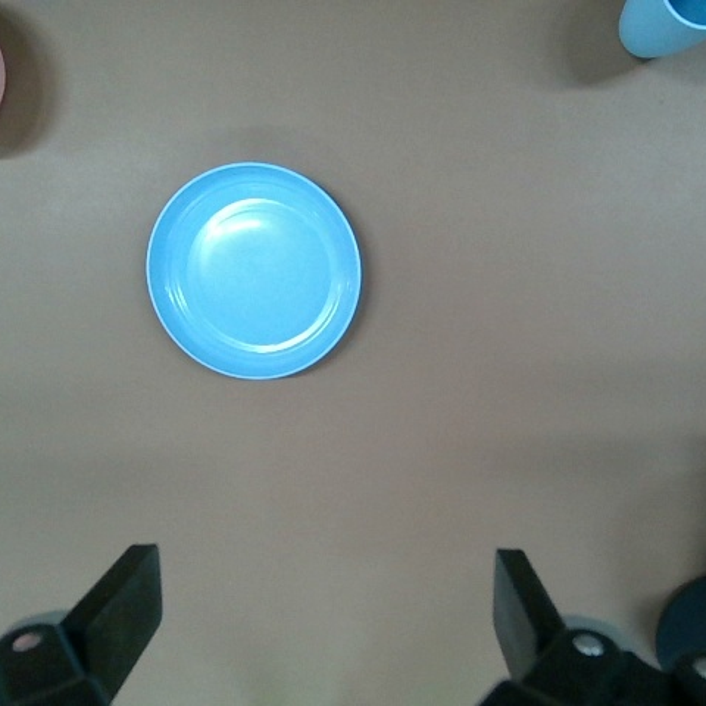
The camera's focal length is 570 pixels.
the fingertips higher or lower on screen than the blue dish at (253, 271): lower
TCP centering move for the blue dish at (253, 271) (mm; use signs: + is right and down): [-97, -95]
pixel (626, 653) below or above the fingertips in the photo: below
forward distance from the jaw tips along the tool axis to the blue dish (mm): 397
